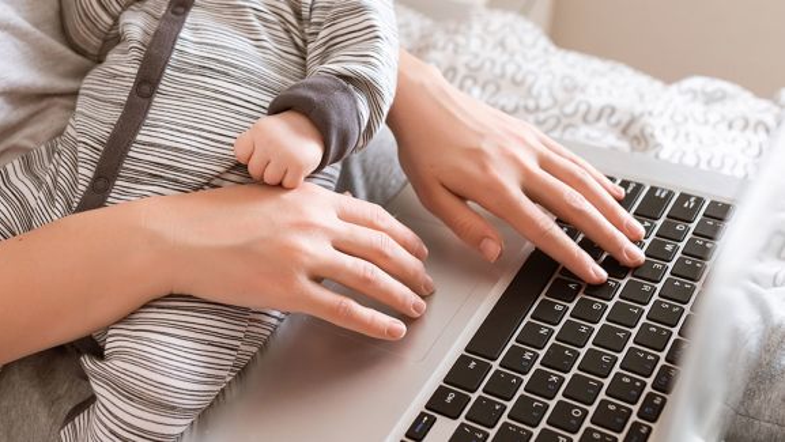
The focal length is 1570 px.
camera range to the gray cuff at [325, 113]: 95.0 centimetres
